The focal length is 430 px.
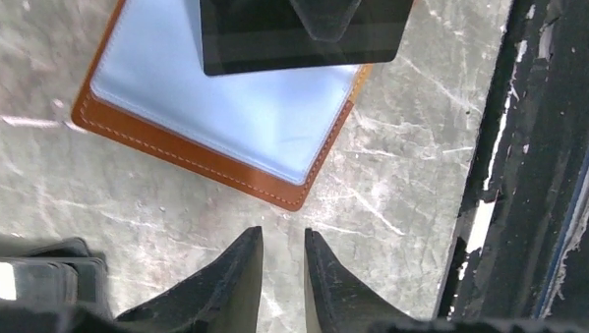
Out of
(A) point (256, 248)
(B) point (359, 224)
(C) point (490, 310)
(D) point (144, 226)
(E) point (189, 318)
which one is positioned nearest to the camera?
(E) point (189, 318)

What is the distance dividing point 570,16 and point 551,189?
0.090m

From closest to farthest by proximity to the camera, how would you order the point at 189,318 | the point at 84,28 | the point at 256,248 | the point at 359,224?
the point at 189,318, the point at 256,248, the point at 84,28, the point at 359,224

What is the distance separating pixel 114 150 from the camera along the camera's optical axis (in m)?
0.180

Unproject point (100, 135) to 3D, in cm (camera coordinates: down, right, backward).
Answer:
(-1.3, -8.0, -17.7)

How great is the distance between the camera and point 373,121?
0.202 metres

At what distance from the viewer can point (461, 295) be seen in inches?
9.37

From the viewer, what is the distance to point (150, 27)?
0.556 feet

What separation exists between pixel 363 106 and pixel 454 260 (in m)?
0.104

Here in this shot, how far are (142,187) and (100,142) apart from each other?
0.97 inches

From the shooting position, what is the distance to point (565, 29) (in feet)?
0.696

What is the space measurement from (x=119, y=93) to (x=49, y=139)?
3.4 centimetres

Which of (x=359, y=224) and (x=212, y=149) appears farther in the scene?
(x=359, y=224)

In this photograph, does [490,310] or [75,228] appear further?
[490,310]

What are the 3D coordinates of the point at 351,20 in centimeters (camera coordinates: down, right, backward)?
(-5.7, 2.3, -17.0)

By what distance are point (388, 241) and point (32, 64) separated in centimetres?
17.8

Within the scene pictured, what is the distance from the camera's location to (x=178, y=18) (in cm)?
17.0

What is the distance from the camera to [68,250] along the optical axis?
0.604 ft

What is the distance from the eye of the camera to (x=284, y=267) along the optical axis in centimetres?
21.0

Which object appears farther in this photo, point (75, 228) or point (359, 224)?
point (359, 224)

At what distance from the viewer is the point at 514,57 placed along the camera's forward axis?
0.211 meters

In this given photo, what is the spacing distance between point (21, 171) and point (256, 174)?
96mm

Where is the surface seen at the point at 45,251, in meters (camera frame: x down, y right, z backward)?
(0.037, -0.108, -0.182)
